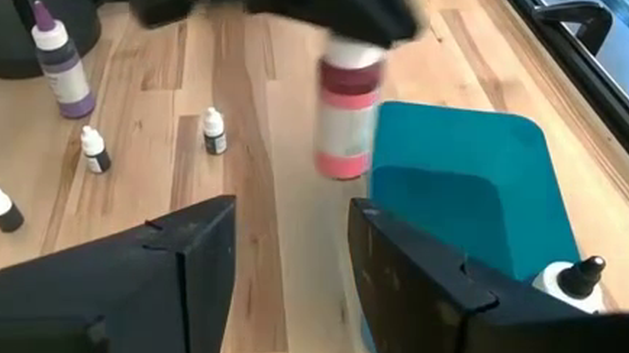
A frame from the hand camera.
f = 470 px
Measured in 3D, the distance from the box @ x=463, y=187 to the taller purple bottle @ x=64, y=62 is 36.4 centimeters.
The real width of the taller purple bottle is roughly 3.4 centimeters.
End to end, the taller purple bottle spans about 11.8 centimeters.
